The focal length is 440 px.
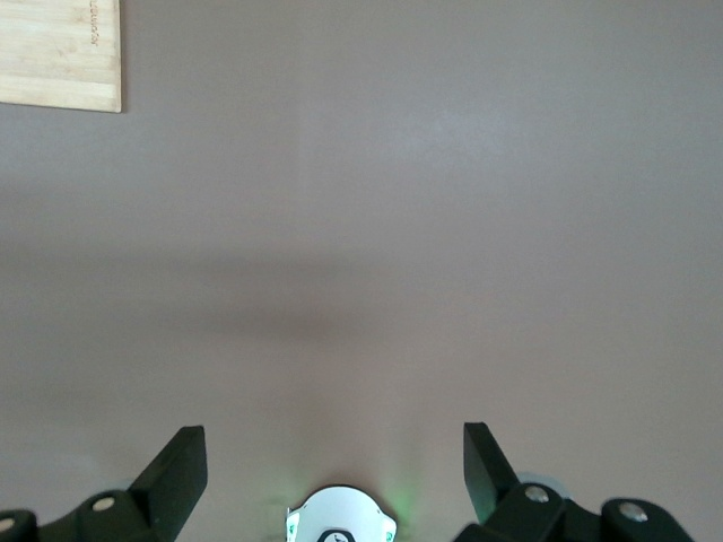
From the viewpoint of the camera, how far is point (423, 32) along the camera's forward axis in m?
0.60

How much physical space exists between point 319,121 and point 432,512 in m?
0.66

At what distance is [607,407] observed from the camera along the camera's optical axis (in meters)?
0.69

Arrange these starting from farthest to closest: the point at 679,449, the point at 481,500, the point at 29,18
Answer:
the point at 679,449 > the point at 29,18 > the point at 481,500

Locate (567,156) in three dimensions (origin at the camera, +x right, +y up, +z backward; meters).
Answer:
(0.291, 0.166, -0.621)

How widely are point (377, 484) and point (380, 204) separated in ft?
1.54

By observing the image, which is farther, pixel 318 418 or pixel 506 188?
pixel 318 418

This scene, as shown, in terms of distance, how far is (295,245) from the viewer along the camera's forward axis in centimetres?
66.3

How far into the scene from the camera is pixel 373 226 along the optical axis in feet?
2.14

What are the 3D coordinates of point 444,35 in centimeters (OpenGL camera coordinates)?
(11.0, 32.6, -59.5)

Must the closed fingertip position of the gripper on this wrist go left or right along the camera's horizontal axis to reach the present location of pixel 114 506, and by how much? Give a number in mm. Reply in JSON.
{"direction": "left", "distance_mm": 48}

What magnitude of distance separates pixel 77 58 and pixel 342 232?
44.6cm

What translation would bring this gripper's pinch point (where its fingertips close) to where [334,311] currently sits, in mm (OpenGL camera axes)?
(-35, 0, -517)

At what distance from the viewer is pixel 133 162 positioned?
0.65m

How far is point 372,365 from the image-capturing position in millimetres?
696

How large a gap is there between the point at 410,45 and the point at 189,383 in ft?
2.03

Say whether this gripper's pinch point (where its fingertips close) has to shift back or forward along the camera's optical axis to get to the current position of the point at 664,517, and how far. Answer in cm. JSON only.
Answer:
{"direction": "back", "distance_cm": 7.0}

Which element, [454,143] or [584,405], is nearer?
[454,143]

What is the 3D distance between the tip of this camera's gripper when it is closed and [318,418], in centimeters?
58.7

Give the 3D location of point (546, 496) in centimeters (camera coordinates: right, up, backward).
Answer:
(4.3, -5.2, -10.2)

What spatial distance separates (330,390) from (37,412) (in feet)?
1.65

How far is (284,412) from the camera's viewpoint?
718 mm

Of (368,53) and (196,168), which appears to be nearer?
(368,53)

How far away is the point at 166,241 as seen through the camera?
66.9cm

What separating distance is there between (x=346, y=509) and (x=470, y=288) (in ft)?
1.35

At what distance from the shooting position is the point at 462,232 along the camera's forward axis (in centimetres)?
64.8

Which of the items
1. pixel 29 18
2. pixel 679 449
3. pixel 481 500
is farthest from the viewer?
pixel 679 449
